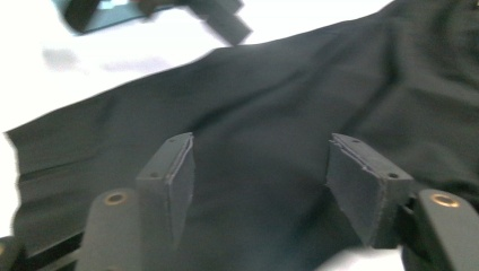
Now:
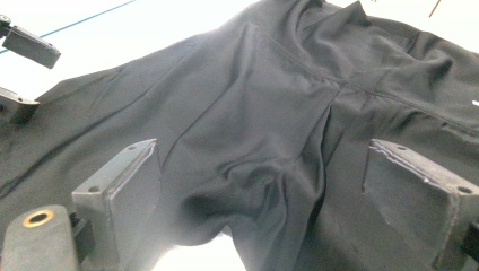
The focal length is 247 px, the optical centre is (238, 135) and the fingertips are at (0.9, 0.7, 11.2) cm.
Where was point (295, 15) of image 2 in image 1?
[453, 16]
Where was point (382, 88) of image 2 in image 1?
out of view
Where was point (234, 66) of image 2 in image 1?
[388, 63]
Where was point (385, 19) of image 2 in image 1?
out of view
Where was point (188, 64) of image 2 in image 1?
[337, 54]
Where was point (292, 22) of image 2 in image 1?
[450, 23]
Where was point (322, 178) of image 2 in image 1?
out of view
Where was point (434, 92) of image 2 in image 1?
out of view
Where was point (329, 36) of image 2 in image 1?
out of view
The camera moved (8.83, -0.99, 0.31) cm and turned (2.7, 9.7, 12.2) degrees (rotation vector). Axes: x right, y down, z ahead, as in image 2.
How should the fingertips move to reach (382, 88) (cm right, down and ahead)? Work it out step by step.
Match in image 1: out of view, so can't triangulate
Depth by eye ≈ 20.1 cm
Right of the camera = (x - centre x) · depth / focal length = (382 - 238) · 20.1 / 247 = 11.7 cm
Down from the camera = (y - centre y) · depth / focal length = (88 - 135) · 20.1 / 247 = -3.8 cm
Offset = (right, down, depth) - fingertips = (11.7, -3.8, 20.1) - (0.9, 0.7, 11.2) = (10.8, -4.5, 8.9) cm
Between the fingers? no
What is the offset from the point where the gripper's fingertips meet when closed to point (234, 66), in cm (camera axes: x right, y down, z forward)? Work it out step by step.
Match in image 1: (388, 63)
Lens distortion: small
Without the rotation = (388, 63) rotated by (-2.7, -9.7, -12.2) degrees = (319, 57)
Disparity in x = 319 - 234 = 85 px
Pixels from centre = 319 - 238 = 81 px
Depth = (focal length · move right - pixels from centre · move ahead) / disparity = (247 · 8.83 - 81 · 0.31) / 85 = (2181.01 - 25.11) / 85 = 2155.9 / 85 = 25.4 cm
Right of the camera = (x - centre x) · depth / focal length = (234 - 238) · 25.4 / 247 = -0.4 cm
Down from the camera = (y - centre y) · depth / focal length = (66 - 135) · 25.4 / 247 = -7.1 cm
Offset = (right, down, depth) - fingertips = (-0.4, -7.1, 25.4) - (0.9, 0.7, 11.2) = (-1.3, -7.8, 14.2) cm
Between the fingers? no
